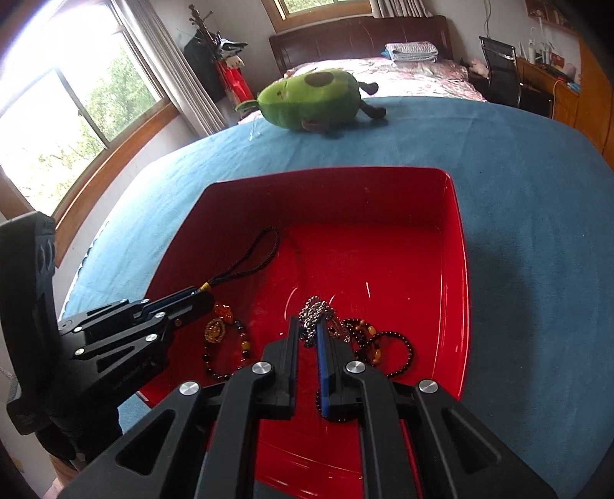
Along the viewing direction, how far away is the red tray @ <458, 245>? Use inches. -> 5.0 in
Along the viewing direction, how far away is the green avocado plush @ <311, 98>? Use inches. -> 12.2 in
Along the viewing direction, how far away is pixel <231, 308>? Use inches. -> 8.9 in
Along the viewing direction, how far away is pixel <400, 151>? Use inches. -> 10.8 in
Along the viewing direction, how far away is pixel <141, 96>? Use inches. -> 45.7 in
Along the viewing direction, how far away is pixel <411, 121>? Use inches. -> 12.2 in
